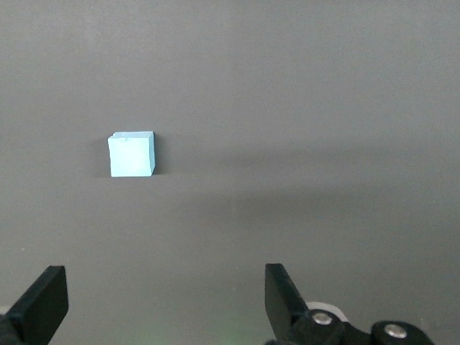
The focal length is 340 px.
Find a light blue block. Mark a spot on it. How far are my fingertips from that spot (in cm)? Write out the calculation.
Where the fingertips would meet: pixel (167, 286), depth ≈ 16.4 cm
Light blue block: pixel (132, 149), depth ≈ 50.5 cm
Forward = object depth - fingertip depth = 50.5 - 16.4 = 34.1 cm
Right of the fingertips ≈ -7.4 cm
Down from the fingertips ≈ -7.5 cm
Straight-line distance = √(forward² + right² + down²) = √(34.1² + (-7.4)² + (-7.5)²) = 35.7 cm
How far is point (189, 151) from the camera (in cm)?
56.3
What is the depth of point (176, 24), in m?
0.514
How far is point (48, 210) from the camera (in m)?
0.589
